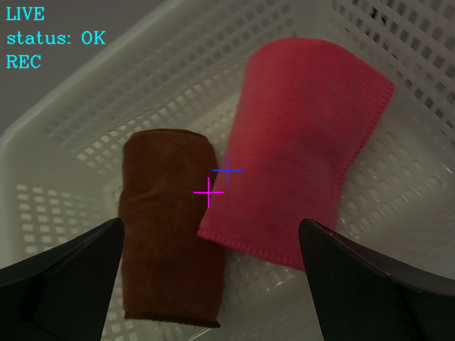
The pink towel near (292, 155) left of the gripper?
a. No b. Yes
a
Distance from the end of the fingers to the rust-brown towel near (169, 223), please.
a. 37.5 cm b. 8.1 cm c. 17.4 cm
b
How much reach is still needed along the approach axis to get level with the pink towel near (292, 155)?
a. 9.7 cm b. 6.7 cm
b
